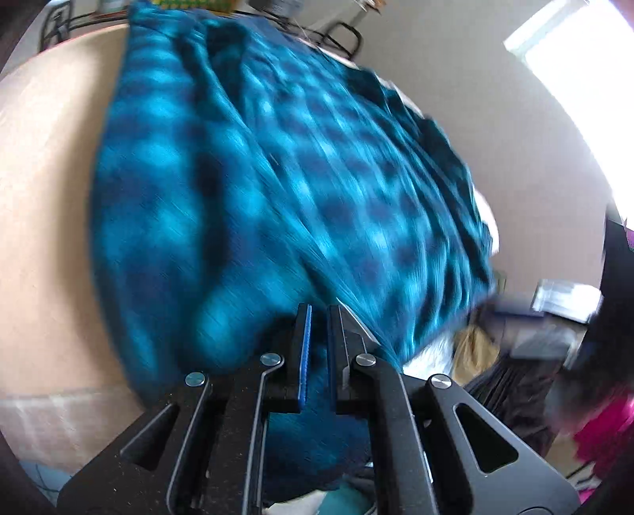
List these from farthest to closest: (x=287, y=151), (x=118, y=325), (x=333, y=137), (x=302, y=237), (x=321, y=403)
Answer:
1. (x=333, y=137)
2. (x=287, y=151)
3. (x=302, y=237)
4. (x=321, y=403)
5. (x=118, y=325)

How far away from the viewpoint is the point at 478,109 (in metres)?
0.86

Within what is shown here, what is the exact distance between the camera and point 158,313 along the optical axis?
0.292 feet

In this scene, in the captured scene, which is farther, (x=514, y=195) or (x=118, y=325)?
(x=514, y=195)

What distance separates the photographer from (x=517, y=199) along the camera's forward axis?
847 millimetres

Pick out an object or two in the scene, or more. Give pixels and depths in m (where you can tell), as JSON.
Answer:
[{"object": "shirt", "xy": [277, 189], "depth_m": 0.144}, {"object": "bed", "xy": [43, 222]}, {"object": "bright window", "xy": [574, 87]}]

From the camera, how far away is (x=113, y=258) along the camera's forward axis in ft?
0.27

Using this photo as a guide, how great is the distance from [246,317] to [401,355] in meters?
0.11

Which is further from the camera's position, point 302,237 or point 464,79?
point 464,79

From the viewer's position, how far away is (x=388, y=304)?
0.546 feet

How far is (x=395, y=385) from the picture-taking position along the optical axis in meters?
0.06

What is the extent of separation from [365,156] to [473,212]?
21.4 centimetres

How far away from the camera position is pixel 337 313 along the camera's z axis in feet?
0.35

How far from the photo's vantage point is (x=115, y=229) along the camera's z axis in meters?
0.09

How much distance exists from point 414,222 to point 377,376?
0.20 m

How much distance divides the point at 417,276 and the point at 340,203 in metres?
0.09

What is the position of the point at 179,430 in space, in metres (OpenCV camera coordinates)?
(-0.036, 0.046, 0.043)

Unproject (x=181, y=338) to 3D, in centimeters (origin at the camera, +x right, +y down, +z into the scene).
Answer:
(-5.9, 3.8, 9.0)
